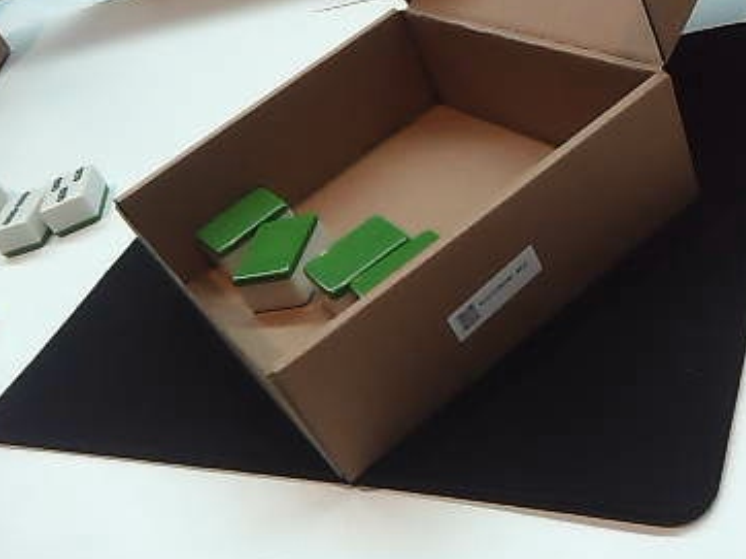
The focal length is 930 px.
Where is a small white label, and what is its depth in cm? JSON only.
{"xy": [495, 293], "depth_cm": 34.1}
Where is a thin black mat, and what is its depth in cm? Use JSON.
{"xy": [619, 374], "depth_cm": 33.0}
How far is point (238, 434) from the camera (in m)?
0.39
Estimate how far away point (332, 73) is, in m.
0.49
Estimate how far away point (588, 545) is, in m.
0.29
